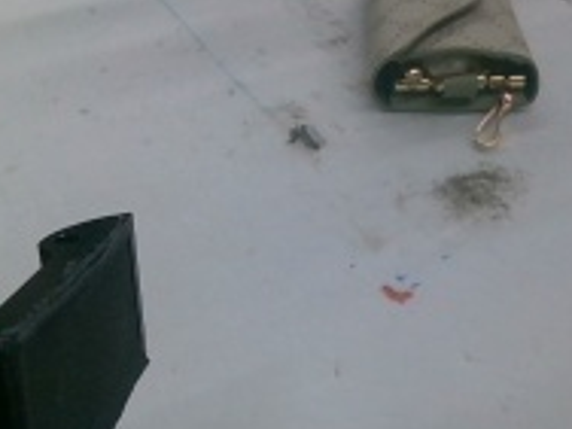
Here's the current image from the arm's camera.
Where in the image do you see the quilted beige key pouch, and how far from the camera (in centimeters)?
column 448, row 25, 25.0 centimetres
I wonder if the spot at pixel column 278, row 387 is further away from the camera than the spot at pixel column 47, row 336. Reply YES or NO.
YES
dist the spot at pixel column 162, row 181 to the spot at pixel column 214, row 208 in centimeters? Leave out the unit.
2.5
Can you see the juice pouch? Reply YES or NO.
NO
